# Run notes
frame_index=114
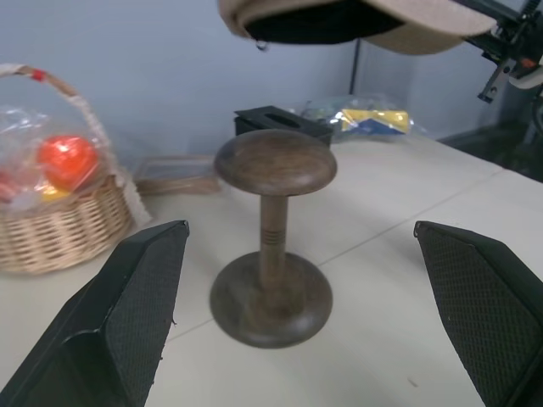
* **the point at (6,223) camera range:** 41 cm
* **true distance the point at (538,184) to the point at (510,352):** 84 cm
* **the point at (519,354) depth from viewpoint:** 6 cm
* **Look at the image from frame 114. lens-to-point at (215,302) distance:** 42 cm
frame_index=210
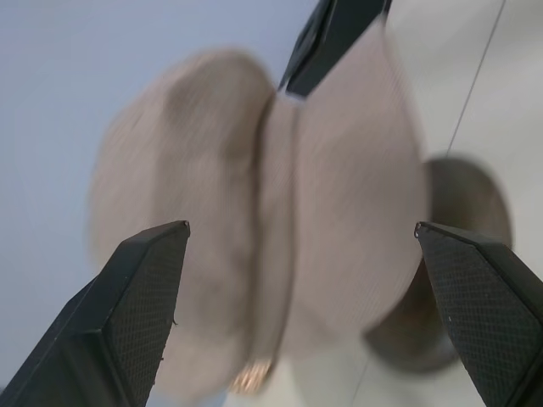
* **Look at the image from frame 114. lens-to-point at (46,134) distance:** 44 cm
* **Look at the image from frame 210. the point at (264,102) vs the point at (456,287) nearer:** the point at (456,287)
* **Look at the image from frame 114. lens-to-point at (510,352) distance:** 6 cm
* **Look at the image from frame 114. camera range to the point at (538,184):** 71 cm
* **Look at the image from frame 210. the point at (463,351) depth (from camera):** 8 cm
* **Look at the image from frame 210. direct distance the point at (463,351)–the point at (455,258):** 2 cm
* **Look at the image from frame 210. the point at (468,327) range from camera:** 8 cm
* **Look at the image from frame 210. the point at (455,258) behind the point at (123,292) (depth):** 2 cm
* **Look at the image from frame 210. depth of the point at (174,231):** 9 cm
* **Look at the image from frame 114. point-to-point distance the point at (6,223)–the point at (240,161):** 33 cm
